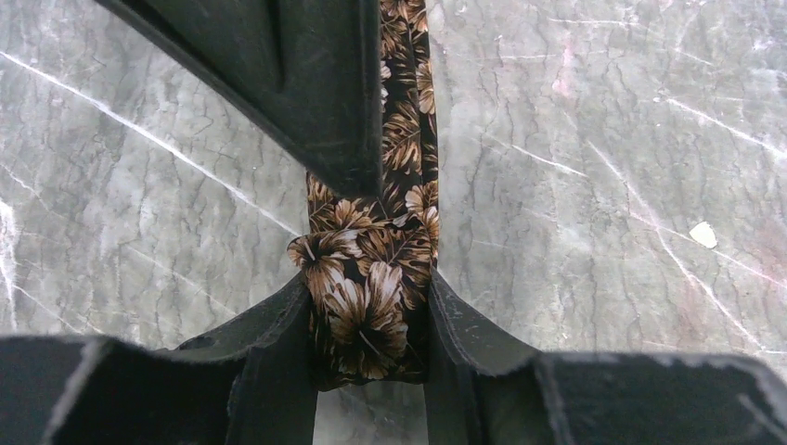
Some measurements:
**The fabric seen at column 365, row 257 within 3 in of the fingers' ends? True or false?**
true

